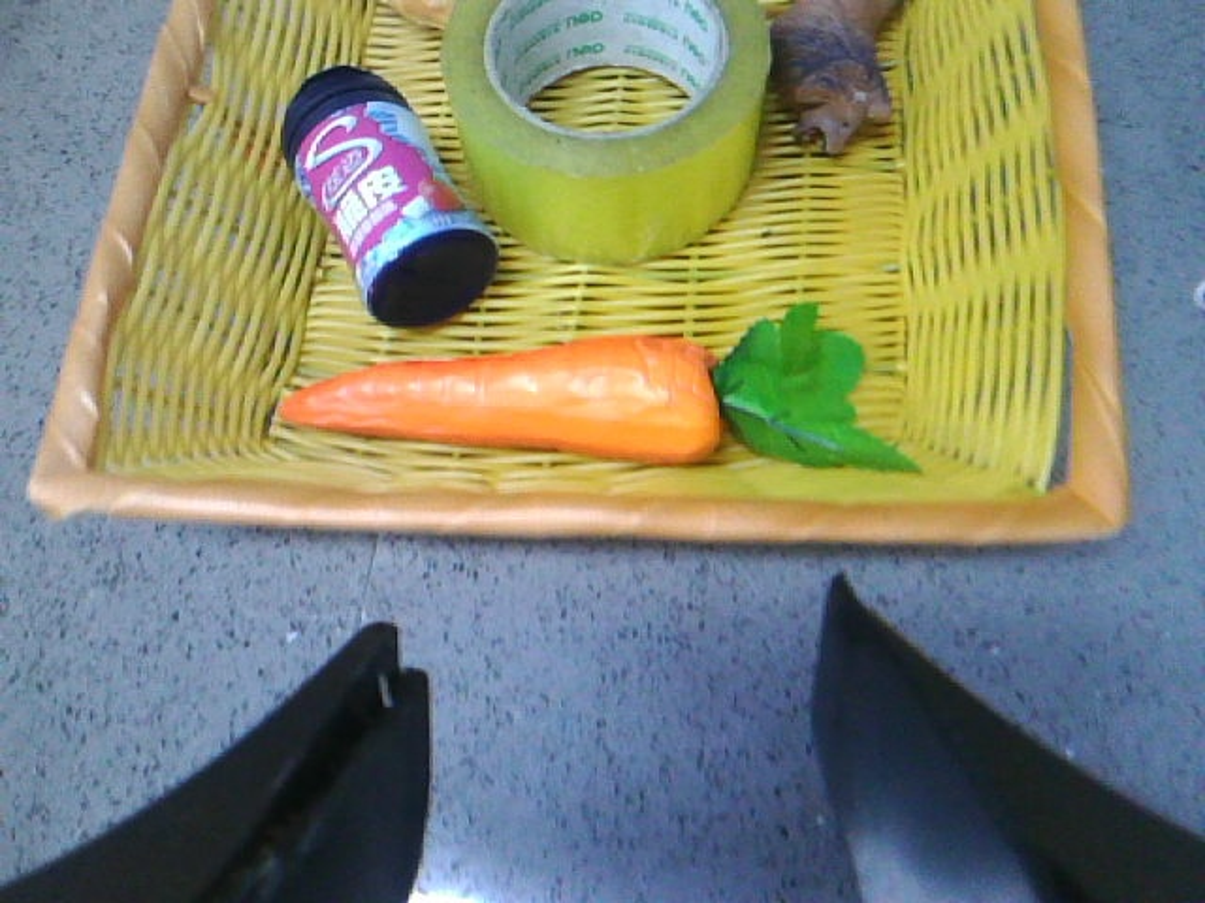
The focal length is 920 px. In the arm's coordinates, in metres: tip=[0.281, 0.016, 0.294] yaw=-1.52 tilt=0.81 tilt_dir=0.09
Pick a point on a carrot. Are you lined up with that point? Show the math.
Carrot: pixel (609, 396)
Spot straight below the gripper: (643, 801)
Gap right in the image ≈ -0.006 m
Gap up in the image ≈ 0.107 m
Image right, in the arm's axes = (cos(yaw), sin(yaw)) = (cos(-1.52), sin(-1.52)) = (0.051, -0.999)
Image up, in the arm's axes = (-sin(yaw), cos(yaw)) = (0.999, 0.051)
Move = gap right × image right + gap up × image up = -0.006 × (0.051, -0.999) + 0.107 × (0.999, 0.051) = (0.107, 0.011) m
Goal = tip + move = (0.281, 0.016) + (0.107, 0.011) = (0.388, 0.027) m
Distance to move = √(0.107² + 0.011²) = 0.108 m
Lined up (within 0.02 m)? 0.108 ≥ 0.02, so no
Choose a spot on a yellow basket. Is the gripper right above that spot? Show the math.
Yellow basket: pixel (947, 243)
Spot straight below the gripper: (643, 801)
Gap right in the image ≈ 0.108 m
Gap up in the image ≈ 0.171 m
Image right, in the arm's axes = (cos(yaw), sin(yaw)) = (cos(-1.52), sin(-1.52)) = (0.051, -0.999)
Image up, in the arm's axes = (-sin(yaw), cos(yaw)) = (0.999, 0.051)
Move = gap right × image right + gap up × image up = 0.108 × (0.051, -0.999) + 0.171 × (0.999, 0.051) = (0.176, -0.099) m
Goal = tip + move = (0.281, 0.016) + (0.176, -0.099) = (0.457, -0.083) m
Distance to move = √(0.176² + (-0.099)²) = 0.202 m
Lined up (within 0.02 m)? 0.202 ≥ 0.02, so no
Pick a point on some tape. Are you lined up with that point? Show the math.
Tape: pixel (629, 196)
Spot straight below the gripper: (643, 801)
Gap right in the image ≈ 0.002 m
Gap up in the image ≈ 0.177 m
Image right, in the arm's axes = (cos(yaw), sin(yaw)) = (cos(-1.52), sin(-1.52)) = (0.051, -0.999)
Image up, in the arm's axes = (-sin(yaw), cos(yaw)) = (0.999, 0.051)
Move = gap right × image right + gap up × image up = 0.002 × (0.051, -0.999) + 0.177 × (0.999, 0.051) = (0.177, 0.007) m
Goal = tip + move = (0.281, 0.016) + (0.177, 0.007) = (0.458, 0.023) m
Distance to move = √(0.177² + 0.007²) = 0.177 m
Lined up (within 0.02 m)? 0.177 ≥ 0.02, so no
